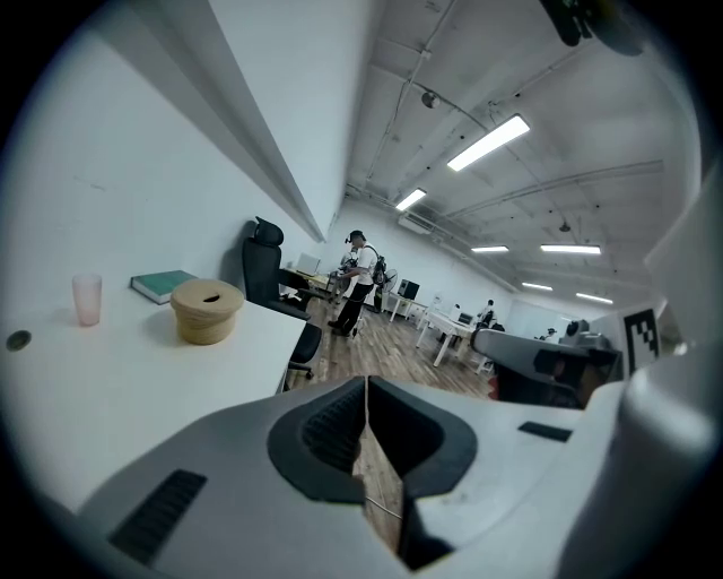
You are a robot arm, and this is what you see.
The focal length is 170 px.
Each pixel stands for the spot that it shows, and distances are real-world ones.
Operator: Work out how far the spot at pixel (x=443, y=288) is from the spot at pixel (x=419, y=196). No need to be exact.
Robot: 3.5 m.
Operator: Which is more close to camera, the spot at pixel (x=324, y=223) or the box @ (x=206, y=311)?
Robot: The box @ (x=206, y=311).
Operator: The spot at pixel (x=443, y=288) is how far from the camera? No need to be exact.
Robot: 5.6 m.
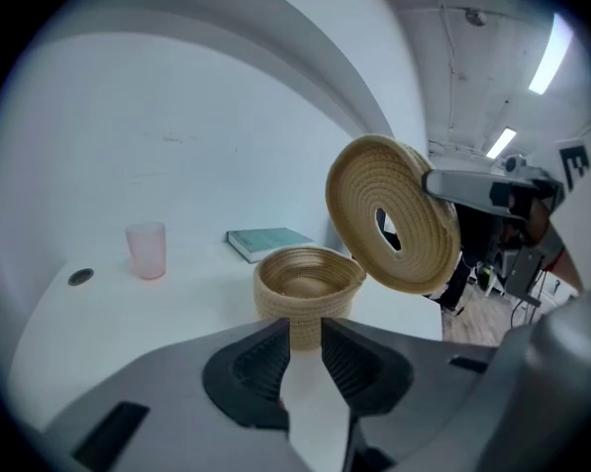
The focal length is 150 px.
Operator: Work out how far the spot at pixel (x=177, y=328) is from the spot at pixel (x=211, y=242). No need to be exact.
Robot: 0.3 m.
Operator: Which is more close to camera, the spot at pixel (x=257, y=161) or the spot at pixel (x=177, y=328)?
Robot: The spot at pixel (x=177, y=328).
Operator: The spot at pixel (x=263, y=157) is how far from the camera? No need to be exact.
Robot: 0.5 m.
